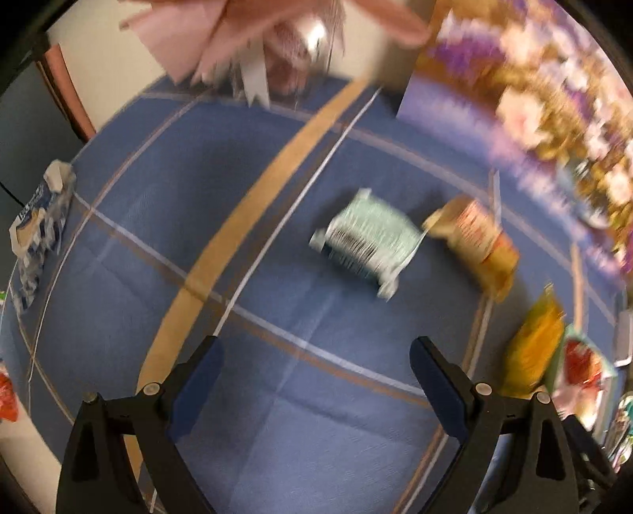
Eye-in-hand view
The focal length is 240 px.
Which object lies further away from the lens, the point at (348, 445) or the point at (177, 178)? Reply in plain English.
The farther one is the point at (177, 178).
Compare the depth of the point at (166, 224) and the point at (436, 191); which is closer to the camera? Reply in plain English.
It's the point at (166, 224).
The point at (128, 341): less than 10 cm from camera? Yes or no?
no
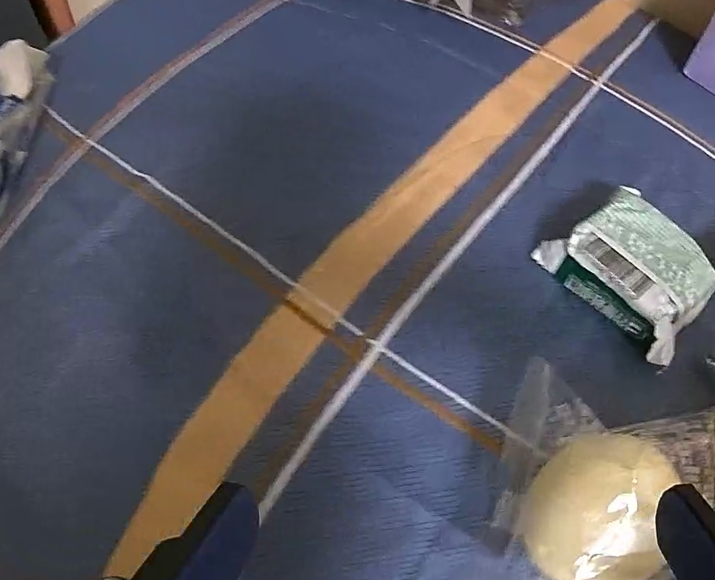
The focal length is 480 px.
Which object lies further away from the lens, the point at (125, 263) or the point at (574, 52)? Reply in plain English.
The farther one is the point at (574, 52).
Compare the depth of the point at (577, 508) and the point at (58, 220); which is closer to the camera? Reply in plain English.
It's the point at (577, 508).
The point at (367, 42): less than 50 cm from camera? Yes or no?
yes
